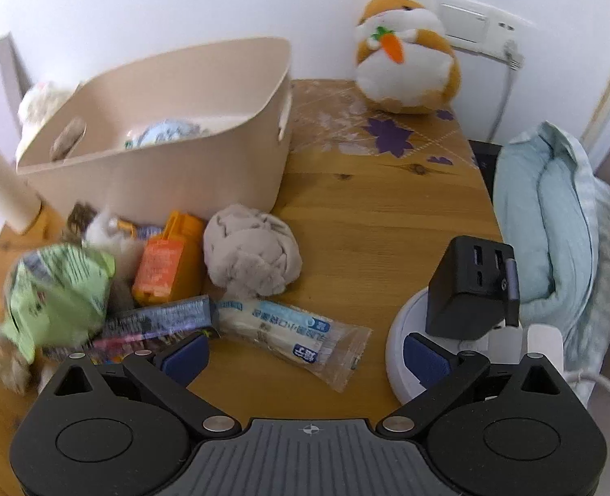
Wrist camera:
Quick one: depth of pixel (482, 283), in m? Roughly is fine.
0.13 metres.
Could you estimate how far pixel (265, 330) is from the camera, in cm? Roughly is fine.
20 centimetres.
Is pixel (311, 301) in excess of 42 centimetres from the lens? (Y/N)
N.
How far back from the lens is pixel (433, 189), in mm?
297 millimetres.
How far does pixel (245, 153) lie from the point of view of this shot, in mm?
198 millimetres.
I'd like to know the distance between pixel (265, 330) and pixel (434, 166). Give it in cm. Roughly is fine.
26 centimetres.
